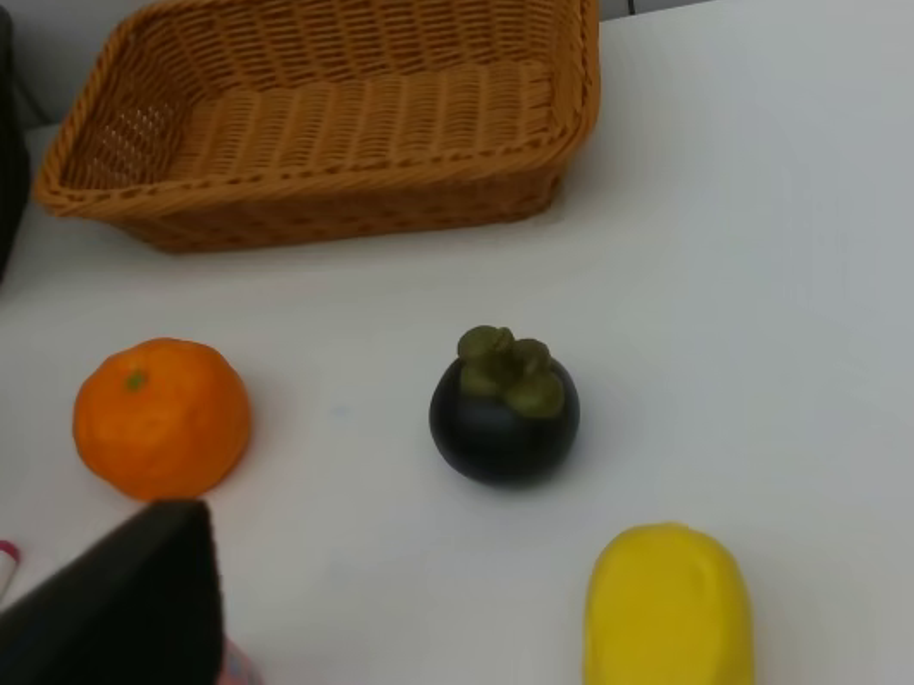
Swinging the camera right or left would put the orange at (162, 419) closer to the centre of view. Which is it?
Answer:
Left.
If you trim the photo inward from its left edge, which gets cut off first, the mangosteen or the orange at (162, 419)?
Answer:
The orange.
